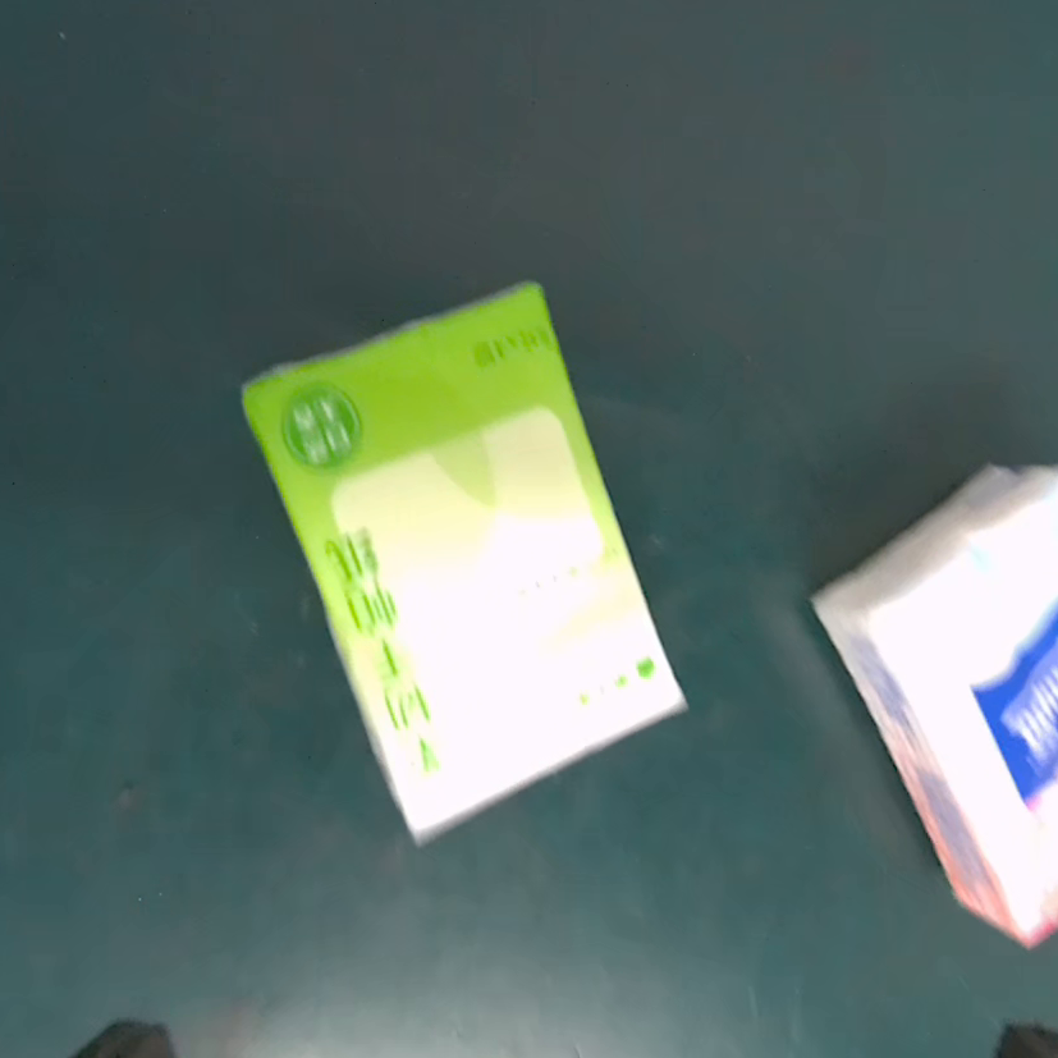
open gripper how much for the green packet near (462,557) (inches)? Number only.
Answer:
2
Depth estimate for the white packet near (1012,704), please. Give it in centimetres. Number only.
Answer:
16
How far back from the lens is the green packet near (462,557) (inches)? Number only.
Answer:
5
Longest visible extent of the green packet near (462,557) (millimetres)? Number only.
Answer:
72
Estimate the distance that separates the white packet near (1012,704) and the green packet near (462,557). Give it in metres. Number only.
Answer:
0.11
